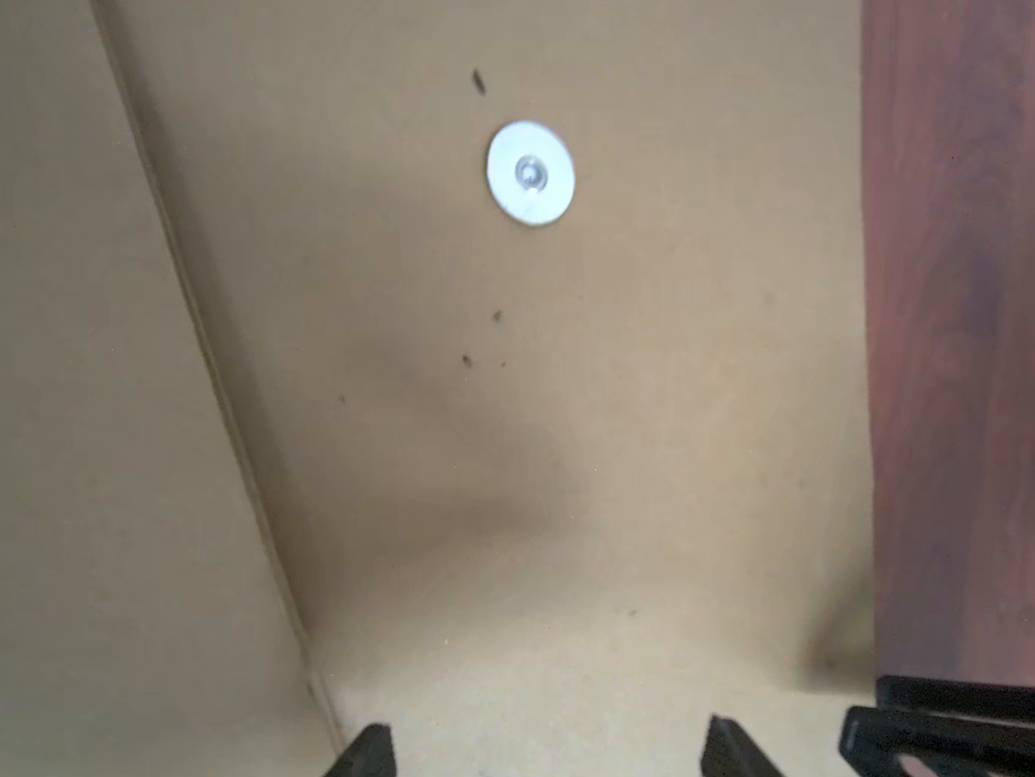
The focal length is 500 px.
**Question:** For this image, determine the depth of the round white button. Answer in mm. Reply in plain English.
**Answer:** Depth: 135 mm.

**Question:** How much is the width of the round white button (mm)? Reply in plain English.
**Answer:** roughly 24 mm

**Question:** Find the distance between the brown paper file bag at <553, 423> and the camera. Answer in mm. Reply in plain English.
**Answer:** It's 138 mm away.

